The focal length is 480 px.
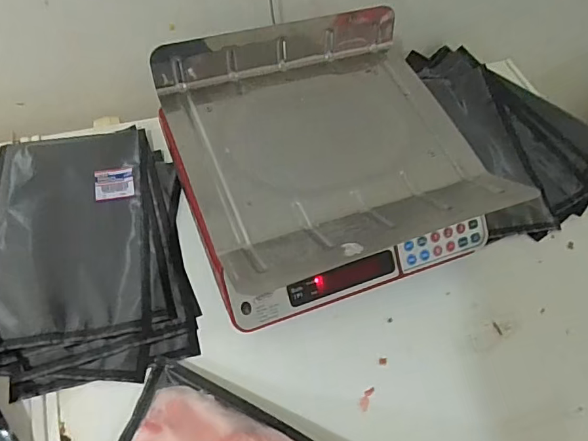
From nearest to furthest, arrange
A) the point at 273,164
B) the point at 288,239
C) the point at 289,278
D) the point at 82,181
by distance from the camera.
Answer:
the point at 289,278 < the point at 288,239 < the point at 273,164 < the point at 82,181

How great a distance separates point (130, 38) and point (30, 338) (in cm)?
42.3

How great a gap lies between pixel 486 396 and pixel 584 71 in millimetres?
732

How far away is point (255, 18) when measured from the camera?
681mm

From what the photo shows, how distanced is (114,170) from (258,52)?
25.4 centimetres

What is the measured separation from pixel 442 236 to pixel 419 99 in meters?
0.191

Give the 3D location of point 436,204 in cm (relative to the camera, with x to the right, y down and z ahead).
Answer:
(15.5, -1.8, 52.6)

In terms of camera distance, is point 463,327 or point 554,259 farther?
point 554,259

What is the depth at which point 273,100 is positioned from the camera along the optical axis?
625mm

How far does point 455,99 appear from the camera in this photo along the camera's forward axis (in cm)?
80.8

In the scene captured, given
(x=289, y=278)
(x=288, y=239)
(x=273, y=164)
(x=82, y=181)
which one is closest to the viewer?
(x=289, y=278)

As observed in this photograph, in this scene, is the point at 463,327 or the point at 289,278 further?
the point at 463,327

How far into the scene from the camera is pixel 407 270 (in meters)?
0.586

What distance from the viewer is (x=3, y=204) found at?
61.5cm

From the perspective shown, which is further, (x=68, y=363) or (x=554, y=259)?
(x=554, y=259)

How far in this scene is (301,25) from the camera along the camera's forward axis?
0.636 m

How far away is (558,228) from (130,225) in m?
0.583

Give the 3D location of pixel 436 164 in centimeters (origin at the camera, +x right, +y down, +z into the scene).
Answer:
(17.9, -7.0, 60.6)

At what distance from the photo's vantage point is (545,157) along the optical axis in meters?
0.723

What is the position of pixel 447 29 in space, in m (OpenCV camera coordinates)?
(0.293, -0.365, 0.922)

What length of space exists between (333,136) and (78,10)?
38.0 cm

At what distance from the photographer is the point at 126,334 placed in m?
0.538

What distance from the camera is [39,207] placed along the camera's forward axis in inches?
24.23
